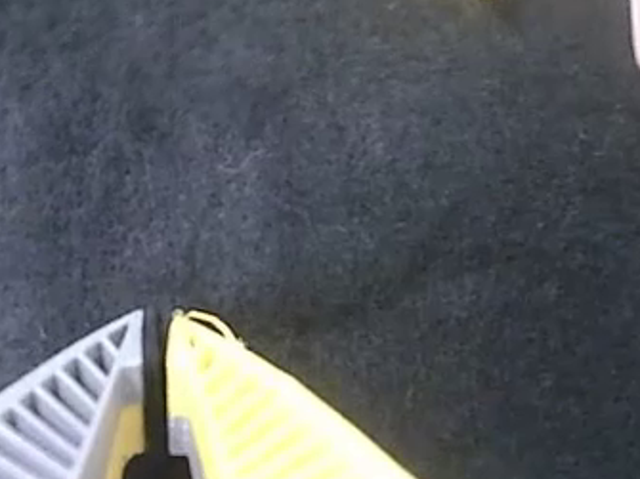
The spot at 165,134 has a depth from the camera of 129 millimetres.
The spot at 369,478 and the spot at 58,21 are 82 millimetres apart.
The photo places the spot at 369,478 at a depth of 93 millimetres.
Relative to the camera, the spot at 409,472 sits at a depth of 130 millimetres.
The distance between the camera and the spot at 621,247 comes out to 134 millimetres.
